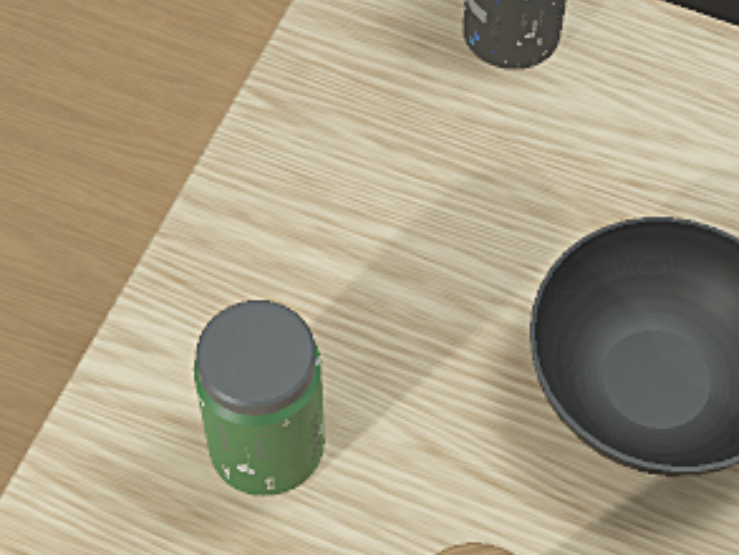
Query: Where along the depth axis is pixel 591,167, counting from the camera (centimetres)?
Result: 105.2 cm
Query: Where along the depth axis is pixel 288,409, counting from the camera (centimetres)?
Result: 85.0 cm
Query: Where along the depth axis is pixel 662,404, counting from the camera (centimetres)?
Result: 96.5 cm
Query: Where along the depth axis is pixel 117,94, counting from the camera (centimetres)?
Result: 201.4 cm
Query: Where along the depth axis is pixel 679,266, counting from the camera (centimetres)?
Result: 98.5 cm
Query: Where along the depth axis is pixel 525,21, counting from the camera (centimetres)?
Result: 103.7 cm
Query: I want to know how far pixel 503,69 is from the camera. Give it in centimetres.
Result: 109.0 cm
